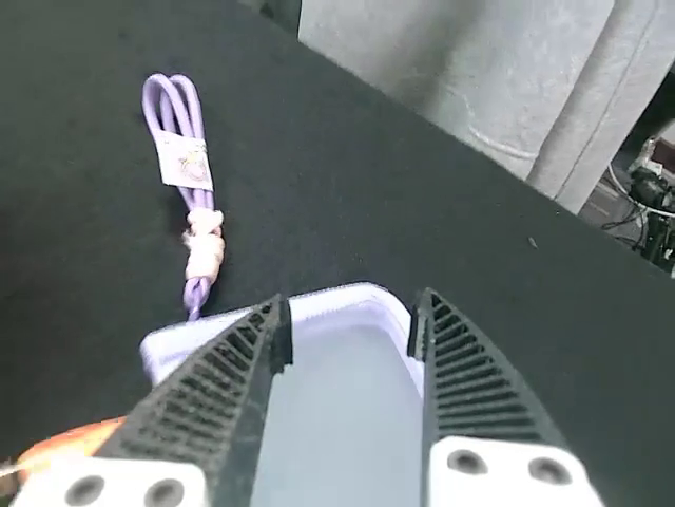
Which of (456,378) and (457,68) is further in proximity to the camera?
(457,68)

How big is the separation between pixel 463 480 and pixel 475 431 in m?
0.014

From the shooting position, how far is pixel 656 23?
43.1cm

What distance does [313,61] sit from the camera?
0.376m

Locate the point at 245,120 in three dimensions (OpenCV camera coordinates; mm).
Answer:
(-60, -89, 331)

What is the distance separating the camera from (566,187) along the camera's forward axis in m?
0.588

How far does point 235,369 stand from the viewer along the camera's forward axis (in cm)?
10.3

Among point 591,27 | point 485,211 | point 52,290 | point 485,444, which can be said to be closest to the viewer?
point 485,444

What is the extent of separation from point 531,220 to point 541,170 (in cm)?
26.2

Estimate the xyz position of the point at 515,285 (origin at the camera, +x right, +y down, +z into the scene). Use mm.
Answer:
(113, 22, 296)

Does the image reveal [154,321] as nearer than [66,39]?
Yes

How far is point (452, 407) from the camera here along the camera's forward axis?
91 mm

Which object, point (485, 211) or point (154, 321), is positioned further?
point (485, 211)

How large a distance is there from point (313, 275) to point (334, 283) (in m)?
0.013

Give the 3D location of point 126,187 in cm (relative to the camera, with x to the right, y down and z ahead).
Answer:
(-12.3, -3.7, 28.5)

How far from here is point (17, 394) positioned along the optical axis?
0.215 m

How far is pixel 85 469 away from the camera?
0.075m

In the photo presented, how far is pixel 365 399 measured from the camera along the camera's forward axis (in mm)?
236

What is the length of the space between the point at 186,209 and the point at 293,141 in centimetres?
9.1

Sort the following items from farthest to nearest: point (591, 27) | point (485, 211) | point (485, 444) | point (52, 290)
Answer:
point (591, 27)
point (485, 211)
point (52, 290)
point (485, 444)

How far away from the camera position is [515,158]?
54.7 centimetres

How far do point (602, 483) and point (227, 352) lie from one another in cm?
22.8

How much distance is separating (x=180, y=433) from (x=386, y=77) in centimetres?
55.0
